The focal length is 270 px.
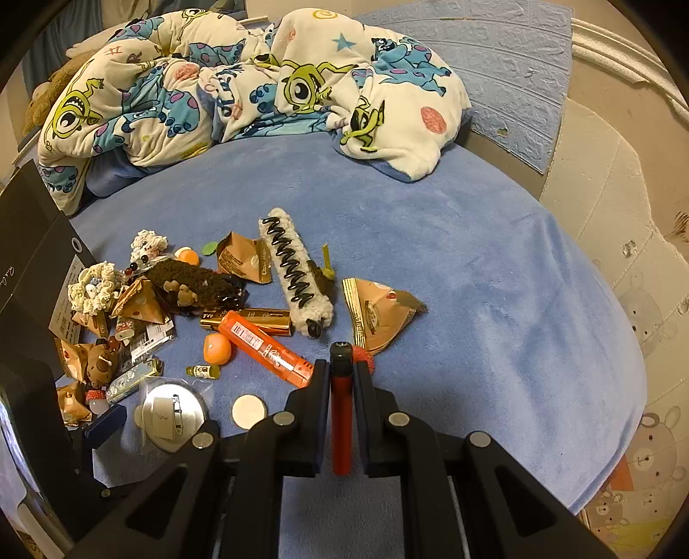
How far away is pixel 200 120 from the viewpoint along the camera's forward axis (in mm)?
478

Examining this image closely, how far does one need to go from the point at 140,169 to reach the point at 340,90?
548mm

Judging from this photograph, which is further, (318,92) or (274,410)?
(318,92)

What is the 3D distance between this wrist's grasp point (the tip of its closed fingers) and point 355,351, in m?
0.04

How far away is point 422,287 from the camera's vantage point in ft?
0.69

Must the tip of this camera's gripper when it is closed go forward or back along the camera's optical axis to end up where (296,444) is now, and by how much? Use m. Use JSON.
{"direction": "back", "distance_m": 0.059}

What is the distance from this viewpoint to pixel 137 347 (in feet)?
0.64

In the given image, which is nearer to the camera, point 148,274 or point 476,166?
point 148,274

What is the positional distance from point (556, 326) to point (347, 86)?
542mm

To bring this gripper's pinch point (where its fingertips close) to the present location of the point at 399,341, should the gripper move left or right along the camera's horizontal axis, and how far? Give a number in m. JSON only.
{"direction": "right", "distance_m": 0.042}

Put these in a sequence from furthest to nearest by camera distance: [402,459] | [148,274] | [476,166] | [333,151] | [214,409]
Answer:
1. [333,151]
2. [476,166]
3. [148,274]
4. [214,409]
5. [402,459]

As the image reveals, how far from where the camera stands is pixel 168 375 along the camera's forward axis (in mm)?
180

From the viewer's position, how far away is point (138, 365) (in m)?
0.18

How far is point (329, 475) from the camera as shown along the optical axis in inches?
5.33

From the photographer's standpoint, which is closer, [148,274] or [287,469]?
[287,469]

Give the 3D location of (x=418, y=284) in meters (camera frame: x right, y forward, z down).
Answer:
(0.065, 0.213, -0.010)

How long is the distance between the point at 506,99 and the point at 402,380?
601 millimetres

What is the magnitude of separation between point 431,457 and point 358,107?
43.6 centimetres

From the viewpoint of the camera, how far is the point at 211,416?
0.527 feet

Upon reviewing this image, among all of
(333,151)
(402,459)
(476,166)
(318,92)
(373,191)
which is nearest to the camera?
(402,459)

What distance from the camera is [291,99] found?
0.51m

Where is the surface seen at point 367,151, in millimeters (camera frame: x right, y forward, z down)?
(39, 327, -203)

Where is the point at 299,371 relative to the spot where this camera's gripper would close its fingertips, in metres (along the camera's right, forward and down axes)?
(-0.028, 0.041, 0.014)

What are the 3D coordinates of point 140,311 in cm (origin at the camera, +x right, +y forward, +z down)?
(-18.1, 19.0, 1.4)

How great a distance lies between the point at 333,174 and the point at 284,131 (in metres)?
0.28

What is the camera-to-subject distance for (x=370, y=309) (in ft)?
0.55

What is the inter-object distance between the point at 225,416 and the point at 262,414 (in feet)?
0.10
